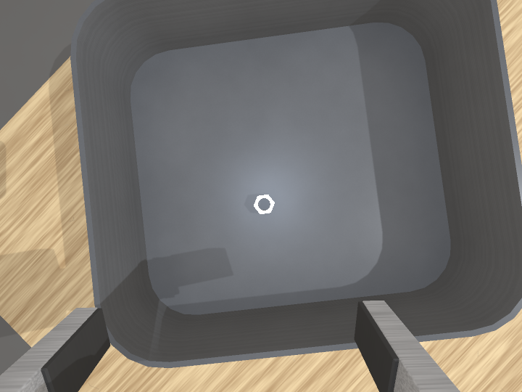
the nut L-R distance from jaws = right 0.012m
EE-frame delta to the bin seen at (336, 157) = right 0.068m, up 0.060m and forward 0.087m
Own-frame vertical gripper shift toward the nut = up
